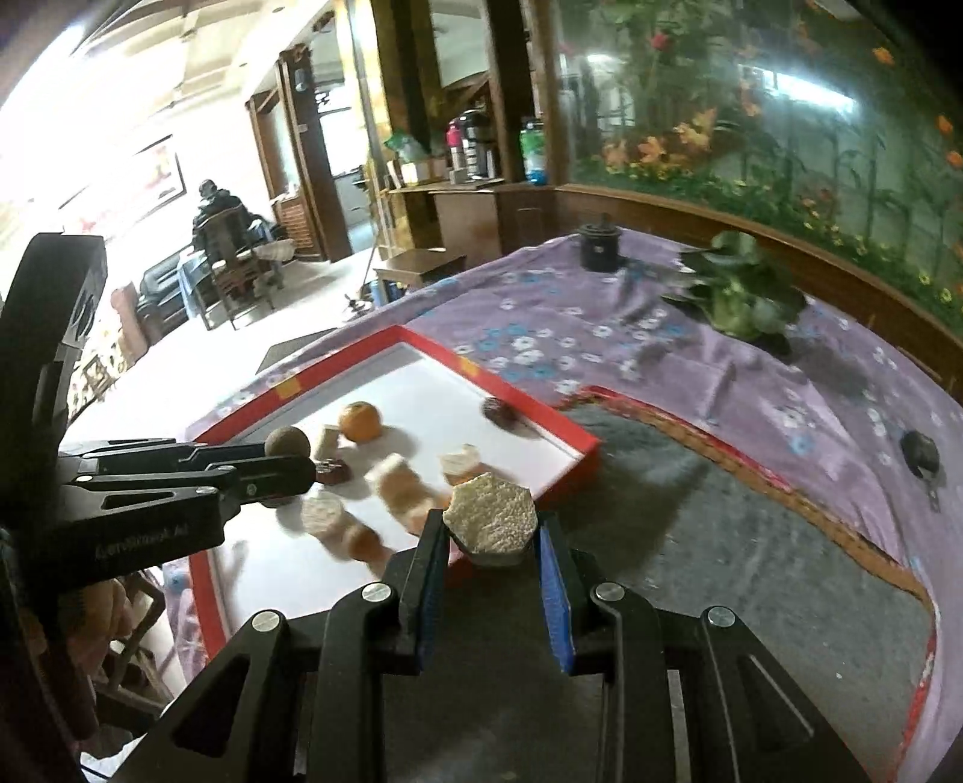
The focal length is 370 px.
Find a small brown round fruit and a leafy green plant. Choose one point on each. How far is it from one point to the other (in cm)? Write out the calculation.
Small brown round fruit: at (359, 422), depth ≈ 26.5 cm
Leafy green plant: at (747, 297), depth ≈ 29.8 cm
Gap across the image ≈ 38.8 cm
Depth gap = 29.8 - 26.5 = 3.3 cm
Straight-line distance = sqrt(gap across the image^2 + depth gap^2) = sqrt(38.8^2 + 3.3^2) = 38.9 cm
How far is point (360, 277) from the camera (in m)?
2.76
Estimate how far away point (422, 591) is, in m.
0.08
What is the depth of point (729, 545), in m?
0.18
